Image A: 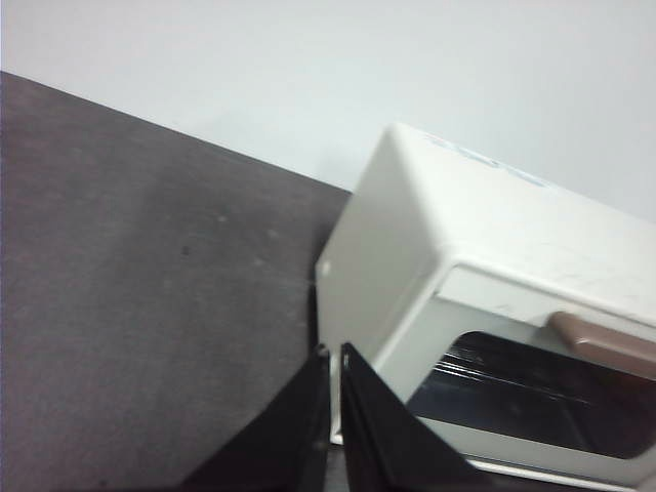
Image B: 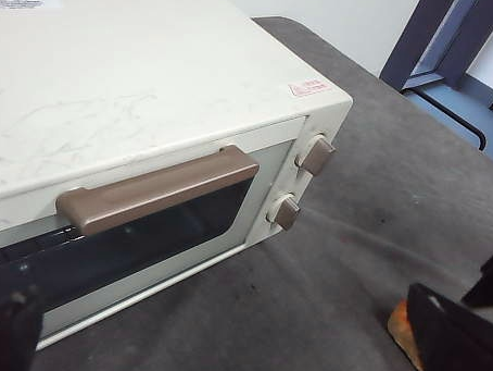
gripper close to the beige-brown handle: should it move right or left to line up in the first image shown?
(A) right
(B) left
(A)
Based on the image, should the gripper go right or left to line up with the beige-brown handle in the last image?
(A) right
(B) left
(B)
